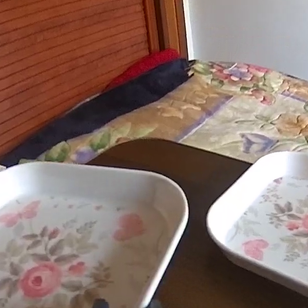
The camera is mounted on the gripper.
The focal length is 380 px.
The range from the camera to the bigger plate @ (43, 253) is 7 inches.
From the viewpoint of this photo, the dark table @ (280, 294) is 8 inches away.
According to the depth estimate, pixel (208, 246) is 10 inches from the camera.
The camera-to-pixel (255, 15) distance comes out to 75 inches.
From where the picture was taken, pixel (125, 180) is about 8 inches away.
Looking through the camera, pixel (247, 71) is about 50 inches away.
